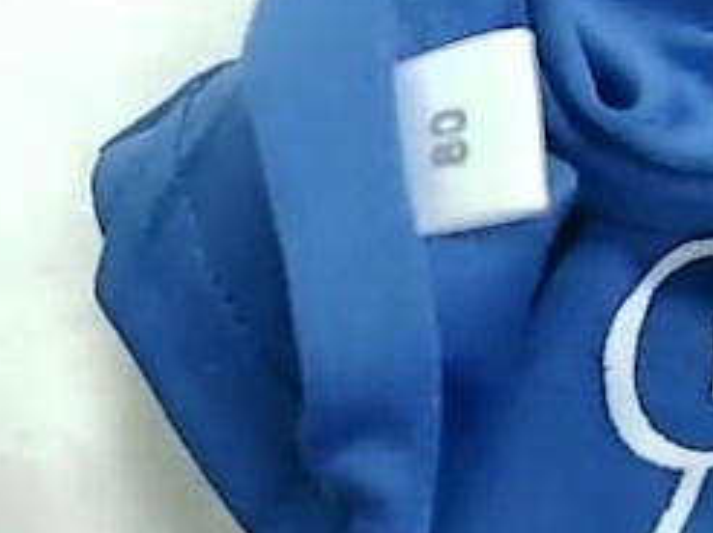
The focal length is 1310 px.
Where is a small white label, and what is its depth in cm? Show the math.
Position in the image: (470, 105)
Opposite edges: (462, 42), (481, 227)
Size in pixels = sqrt((481 - 462)**2 + (227 - 42)**2) = 186 px
Actual size ~ 2.0 cm
Distance = focal length * actual size / size in pixels = 1310 * 2.0 / 186 = 14.1 cm
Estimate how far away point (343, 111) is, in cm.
13.0
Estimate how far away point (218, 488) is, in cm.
16.4
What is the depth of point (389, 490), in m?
0.13
